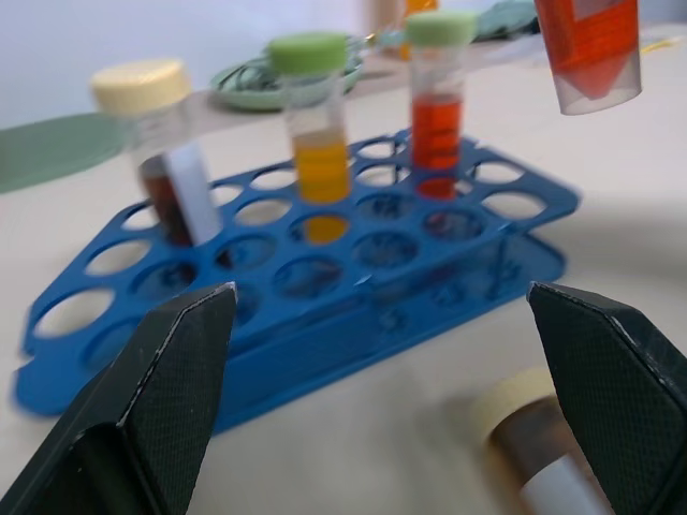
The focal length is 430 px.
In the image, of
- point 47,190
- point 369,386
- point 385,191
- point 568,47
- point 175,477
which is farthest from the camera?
point 47,190

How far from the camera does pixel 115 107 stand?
0.508 ft

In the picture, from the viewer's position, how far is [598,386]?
0.07 m

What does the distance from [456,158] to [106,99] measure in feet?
0.57

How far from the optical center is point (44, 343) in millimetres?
155

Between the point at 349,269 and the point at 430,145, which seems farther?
the point at 430,145

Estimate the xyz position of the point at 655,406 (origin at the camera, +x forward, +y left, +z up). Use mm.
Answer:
(62, -46, -21)

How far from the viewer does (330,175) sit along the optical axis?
21.2cm

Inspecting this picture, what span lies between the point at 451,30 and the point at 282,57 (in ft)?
0.26

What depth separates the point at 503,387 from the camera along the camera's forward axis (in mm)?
136

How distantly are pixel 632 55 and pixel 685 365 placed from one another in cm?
12.8

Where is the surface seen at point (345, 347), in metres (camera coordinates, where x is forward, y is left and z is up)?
(0.174, -0.001, -0.035)

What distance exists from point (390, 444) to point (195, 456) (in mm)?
99

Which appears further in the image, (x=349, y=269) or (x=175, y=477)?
(x=349, y=269)

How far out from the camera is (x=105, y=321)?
16.1 cm

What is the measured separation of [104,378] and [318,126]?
0.518 feet

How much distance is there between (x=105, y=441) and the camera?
56mm

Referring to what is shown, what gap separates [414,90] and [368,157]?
0.167 ft

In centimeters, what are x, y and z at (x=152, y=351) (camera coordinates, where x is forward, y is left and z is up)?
(6.5, 2.9, -1.4)

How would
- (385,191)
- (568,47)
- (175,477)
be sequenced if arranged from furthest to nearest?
(385,191), (568,47), (175,477)

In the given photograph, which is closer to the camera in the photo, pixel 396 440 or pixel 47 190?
pixel 396 440

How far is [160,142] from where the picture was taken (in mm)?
169

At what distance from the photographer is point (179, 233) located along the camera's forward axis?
193 millimetres
